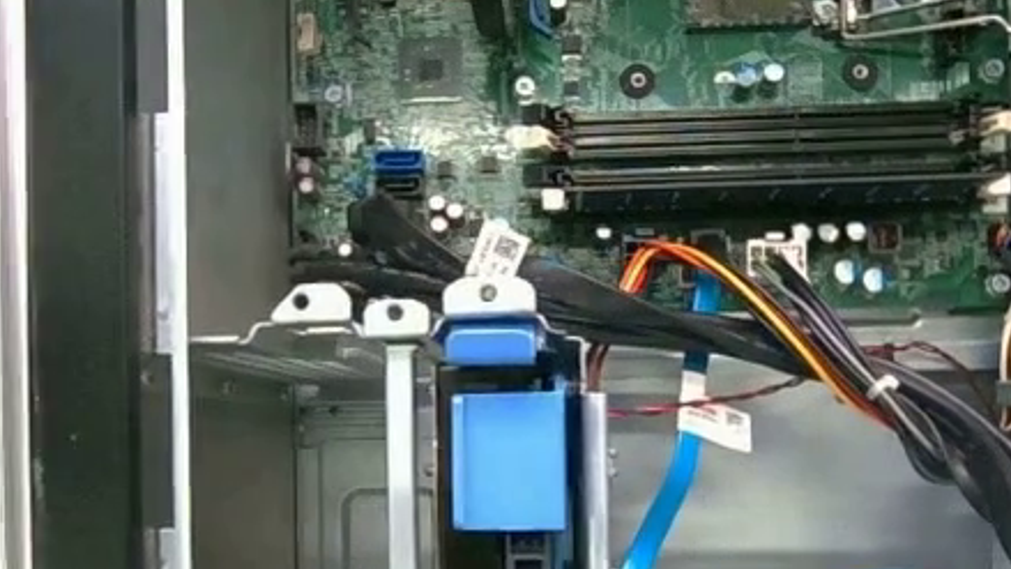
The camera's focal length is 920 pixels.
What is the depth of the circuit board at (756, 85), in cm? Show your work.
Physical size ~ 24.2 cm
Opposite edges: (295, 85), (1009, 85)
Apparent size = 1009 - 295 = 714 px
Distance = focal length * physical size / apparent size = 920 * 24.2 / 714 = 31.2 cm
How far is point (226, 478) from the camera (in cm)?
25.3
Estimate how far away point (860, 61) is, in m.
0.306
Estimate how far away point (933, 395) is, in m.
0.251
